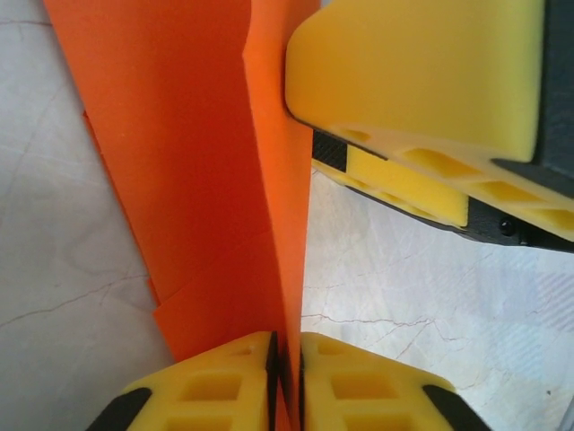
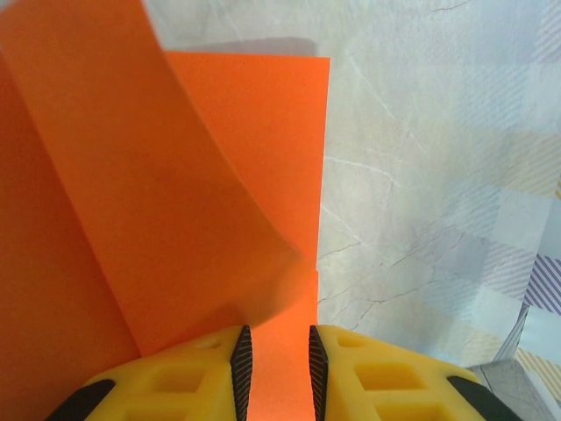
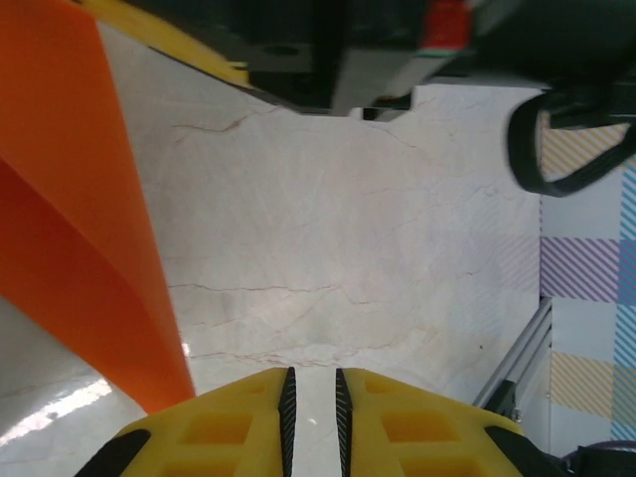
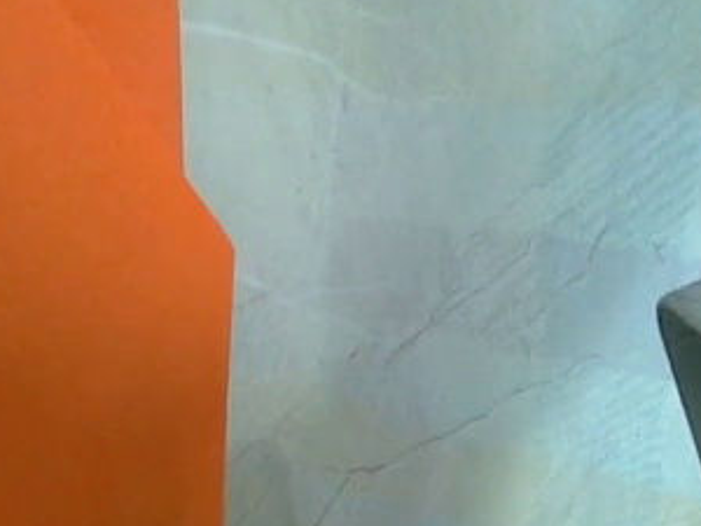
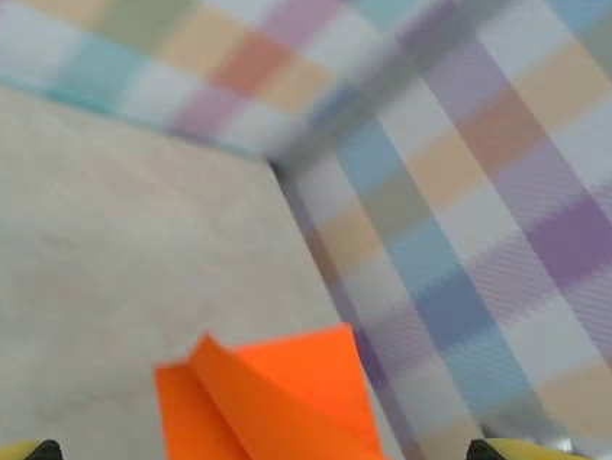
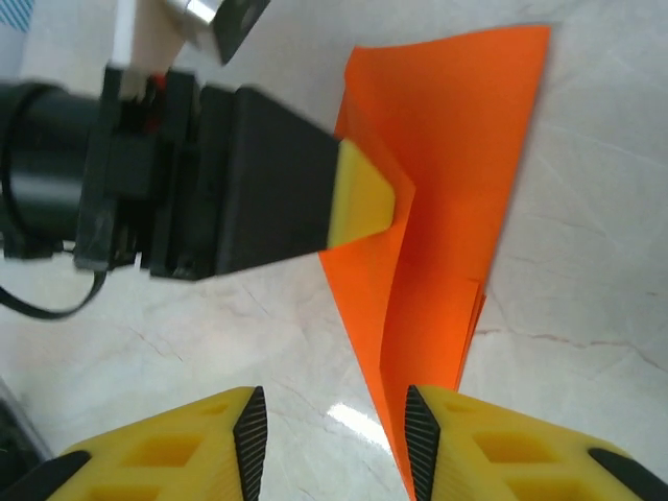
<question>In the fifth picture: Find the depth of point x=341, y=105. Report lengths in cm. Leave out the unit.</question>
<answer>89.0</answer>
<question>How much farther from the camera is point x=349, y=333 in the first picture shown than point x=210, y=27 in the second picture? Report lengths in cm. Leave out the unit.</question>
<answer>5.8</answer>
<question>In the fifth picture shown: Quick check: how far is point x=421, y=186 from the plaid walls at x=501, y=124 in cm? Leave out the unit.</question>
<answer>13.4</answer>
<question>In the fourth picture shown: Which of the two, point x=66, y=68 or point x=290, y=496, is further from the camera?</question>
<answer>point x=290, y=496</answer>
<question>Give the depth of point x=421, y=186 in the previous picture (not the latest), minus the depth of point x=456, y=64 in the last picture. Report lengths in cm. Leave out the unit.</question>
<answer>66.9</answer>
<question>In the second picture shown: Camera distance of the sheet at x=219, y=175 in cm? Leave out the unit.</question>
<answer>7.4</answer>
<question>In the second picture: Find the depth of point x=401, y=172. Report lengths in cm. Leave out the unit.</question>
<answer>13.1</answer>
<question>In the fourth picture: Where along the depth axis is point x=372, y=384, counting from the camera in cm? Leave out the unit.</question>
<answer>12.7</answer>
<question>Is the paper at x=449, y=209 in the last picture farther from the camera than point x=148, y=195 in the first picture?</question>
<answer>yep</answer>
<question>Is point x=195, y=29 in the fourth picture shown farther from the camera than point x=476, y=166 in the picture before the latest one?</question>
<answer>nope</answer>
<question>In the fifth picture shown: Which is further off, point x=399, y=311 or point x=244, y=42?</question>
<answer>point x=399, y=311</answer>
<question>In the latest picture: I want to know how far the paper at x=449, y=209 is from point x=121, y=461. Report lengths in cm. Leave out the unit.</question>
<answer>14.1</answer>
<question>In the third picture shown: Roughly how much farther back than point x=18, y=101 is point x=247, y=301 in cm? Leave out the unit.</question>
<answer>5.5</answer>
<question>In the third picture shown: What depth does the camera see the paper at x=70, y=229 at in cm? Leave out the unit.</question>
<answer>9.8</answer>
